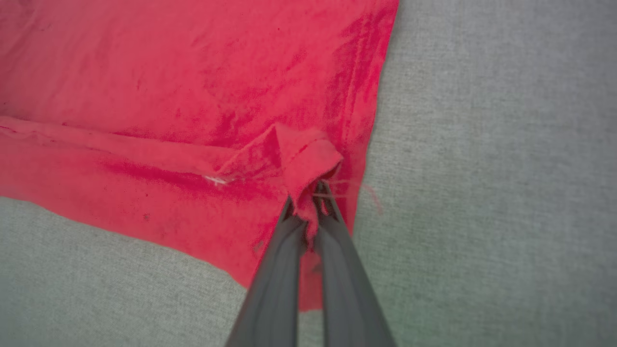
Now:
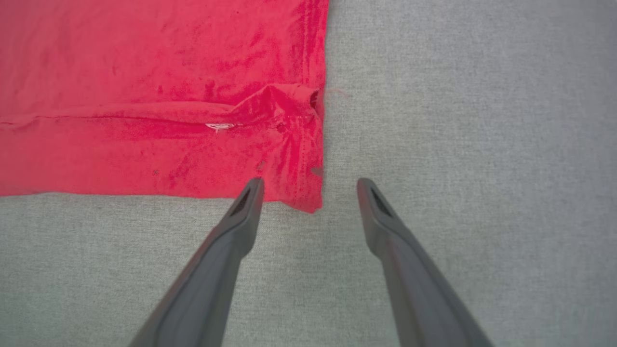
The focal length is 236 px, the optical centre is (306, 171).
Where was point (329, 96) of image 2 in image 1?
[376, 147]
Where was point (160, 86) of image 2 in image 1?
[178, 109]
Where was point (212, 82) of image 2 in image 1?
[232, 112]
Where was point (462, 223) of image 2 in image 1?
out of view
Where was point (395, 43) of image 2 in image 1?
[485, 81]
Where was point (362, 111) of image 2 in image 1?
[422, 175]
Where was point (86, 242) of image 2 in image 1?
[78, 269]
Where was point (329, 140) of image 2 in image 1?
[367, 210]
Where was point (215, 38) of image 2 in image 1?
[248, 58]
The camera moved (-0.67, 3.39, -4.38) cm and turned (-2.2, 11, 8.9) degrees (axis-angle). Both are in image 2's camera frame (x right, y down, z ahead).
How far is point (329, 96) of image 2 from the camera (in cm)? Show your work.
In image 1: (376, 147)
Lens distortion: small
Corrected for the turn = (376, 147) rotated by (2.2, -11, -8.9) degrees = (324, 132)
Parallax in y = 132 - 96 = 36 px
Pixels from centre = 132 - 171 = -39 px
Depth = (focal length · move down - pixels from centre · move ahead) / parallax = (236 · 3.39 - (-39) · (-4.38)) / 36 = (800.04 - 170.82) / 36 = 629.22 / 36 = 17.5 cm
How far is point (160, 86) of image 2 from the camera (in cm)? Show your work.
In image 1: (178, 109)
Lens distortion: small
Corrected for the turn = (178, 109) rotated by (2.2, -11, -8.9) degrees = (99, 117)
Parallax in x = 99 - 160 = -61 px
Pixels from centre = 99 - 306 = -207 px
Depth = (focal length · move right - pixels from centre · move ahead) / parallax = (236 · (-0.67) - (-207) · (-4.38)) / (-61) = (-158.12 - 906.66) / (-61) = -1064.78 / (-61) = 17.5 cm
